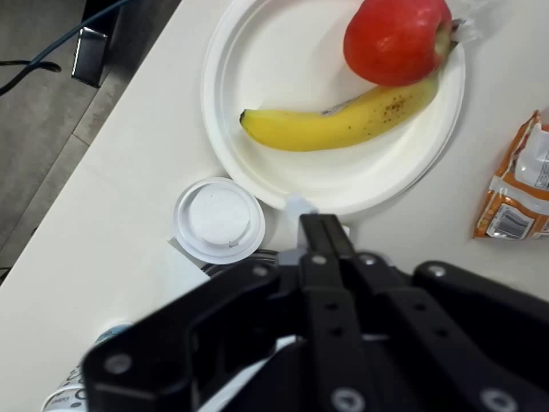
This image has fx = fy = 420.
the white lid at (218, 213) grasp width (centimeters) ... 9.4
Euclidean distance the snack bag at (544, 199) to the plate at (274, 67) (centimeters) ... 25.6
